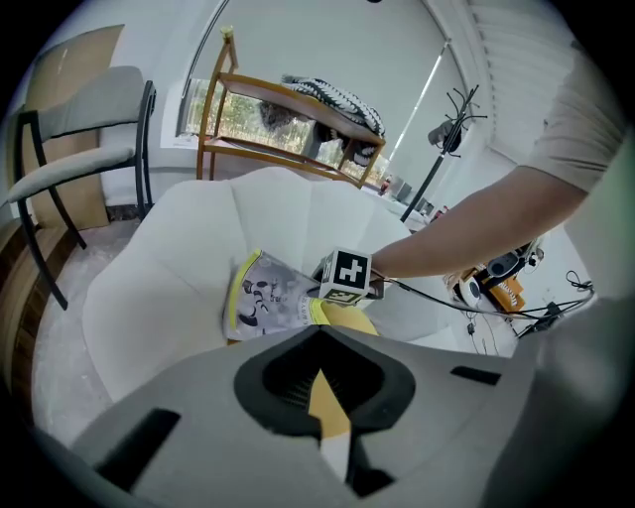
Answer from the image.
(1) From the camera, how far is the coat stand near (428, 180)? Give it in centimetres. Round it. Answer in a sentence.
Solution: In camera coordinates, the coat stand near (428, 180) has a depth of 100cm.
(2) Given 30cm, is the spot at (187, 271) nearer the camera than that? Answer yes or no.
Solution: yes
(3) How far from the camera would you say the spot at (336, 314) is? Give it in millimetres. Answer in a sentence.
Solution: From the viewpoint of this photo, the spot at (336, 314) is 423mm away.
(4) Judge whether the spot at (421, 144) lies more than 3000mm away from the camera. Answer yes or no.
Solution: no
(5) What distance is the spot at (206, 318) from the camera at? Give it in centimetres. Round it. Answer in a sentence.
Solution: The spot at (206, 318) lies at roughly 19cm from the camera.
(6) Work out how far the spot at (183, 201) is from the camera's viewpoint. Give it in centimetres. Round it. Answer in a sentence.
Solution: In this image, the depth of the spot at (183, 201) is roughly 21cm.
